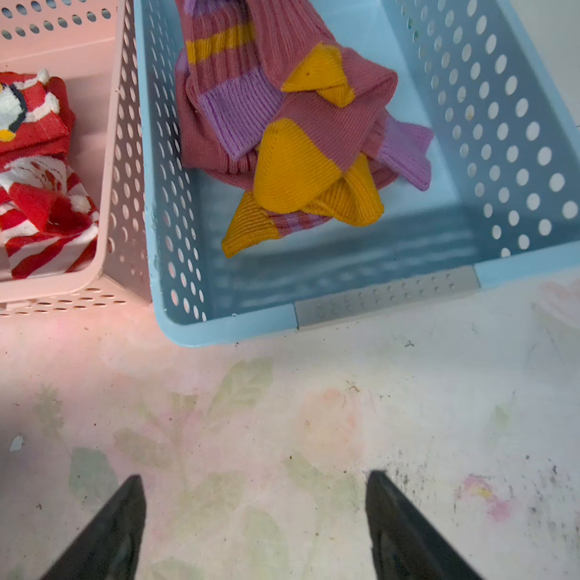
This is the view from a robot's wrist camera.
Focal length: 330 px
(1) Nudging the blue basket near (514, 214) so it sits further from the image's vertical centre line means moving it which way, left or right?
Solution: right
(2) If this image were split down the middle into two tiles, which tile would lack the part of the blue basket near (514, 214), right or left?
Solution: left
